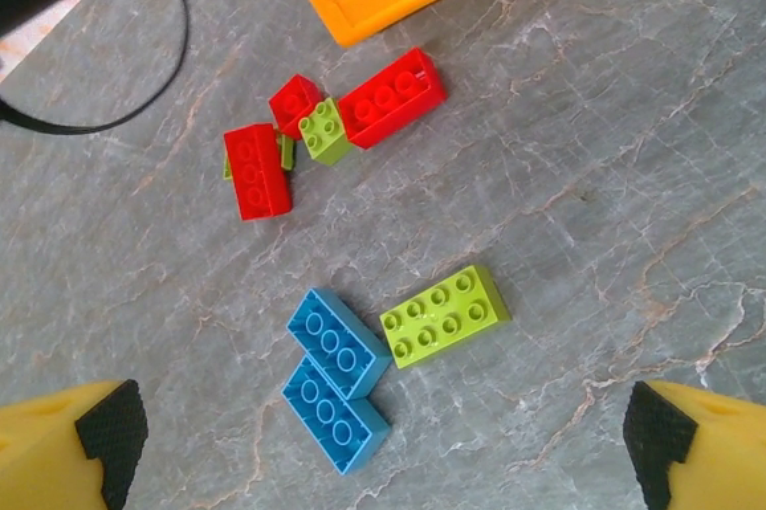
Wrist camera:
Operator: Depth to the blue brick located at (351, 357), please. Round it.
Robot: Looks like 0.30 meters.
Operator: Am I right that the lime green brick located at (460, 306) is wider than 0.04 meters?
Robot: no
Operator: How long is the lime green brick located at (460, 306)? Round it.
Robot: Around 0.07 meters long.
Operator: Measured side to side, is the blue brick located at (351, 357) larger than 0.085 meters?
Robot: no
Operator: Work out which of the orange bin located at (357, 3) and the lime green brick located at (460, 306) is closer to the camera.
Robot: Going with the lime green brick.
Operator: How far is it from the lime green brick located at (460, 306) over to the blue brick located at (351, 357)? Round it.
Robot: About 0.08 meters, straight-line.
